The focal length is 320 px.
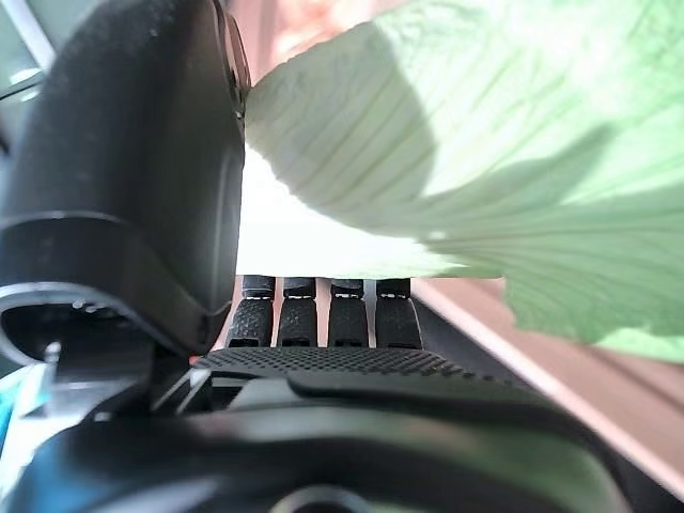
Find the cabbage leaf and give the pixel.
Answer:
(481, 161)

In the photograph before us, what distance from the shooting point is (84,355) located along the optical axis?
0.144ft
